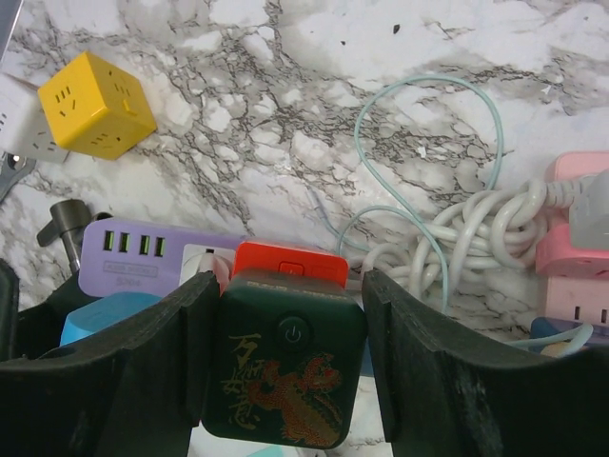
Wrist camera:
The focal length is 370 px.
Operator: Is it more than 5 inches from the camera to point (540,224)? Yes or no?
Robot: yes
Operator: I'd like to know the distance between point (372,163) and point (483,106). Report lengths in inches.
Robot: around 3.3 inches
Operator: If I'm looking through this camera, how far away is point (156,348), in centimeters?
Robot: around 8.8 centimeters
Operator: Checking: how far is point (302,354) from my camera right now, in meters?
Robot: around 0.124 meters
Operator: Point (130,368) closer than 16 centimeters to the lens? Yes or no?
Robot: yes
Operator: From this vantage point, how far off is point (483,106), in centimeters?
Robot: around 25.5 centimeters
